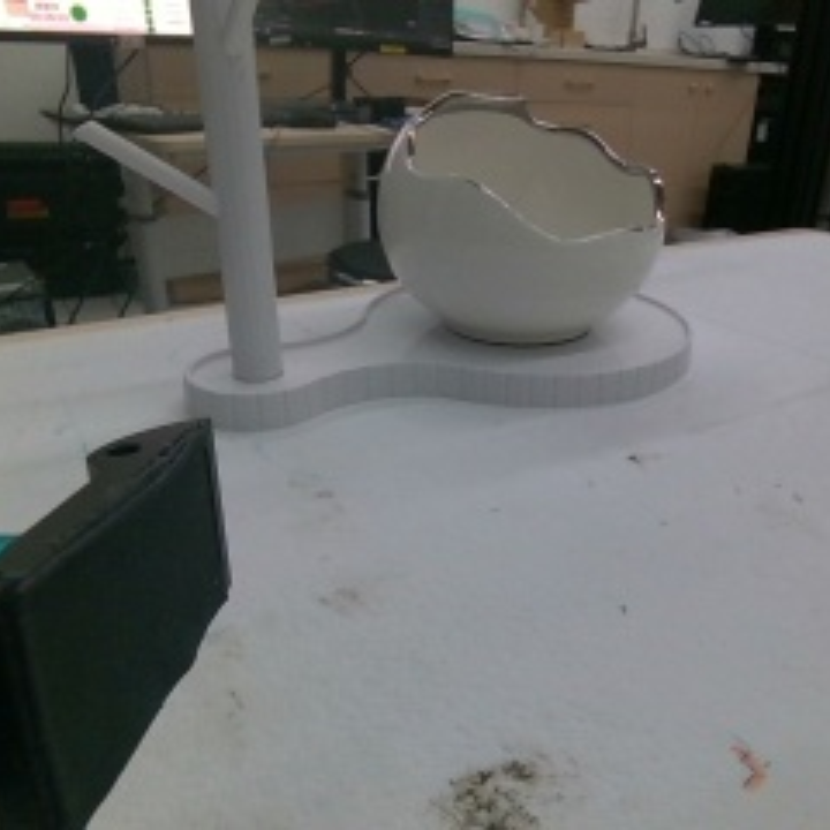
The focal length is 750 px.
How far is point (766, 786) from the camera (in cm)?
15.5
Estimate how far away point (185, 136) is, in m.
1.32
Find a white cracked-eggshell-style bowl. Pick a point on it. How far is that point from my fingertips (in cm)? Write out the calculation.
Where the fingertips would meet: pixel (555, 465), depth ≈ 11.4 cm
White cracked-eggshell-style bowl: pixel (558, 261), depth ≈ 31.0 cm
Forward = object depth - fingertip depth = 31.0 - 11.4 = 19.6 cm
Right of the fingertips ≈ 1.8 cm
Down from the fingertips ≈ -7.1 cm
Total distance = √(forward² + right² + down²) = √(19.6² + 1.8² + (-7.1)²) = 20.9 cm
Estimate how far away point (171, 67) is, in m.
2.38
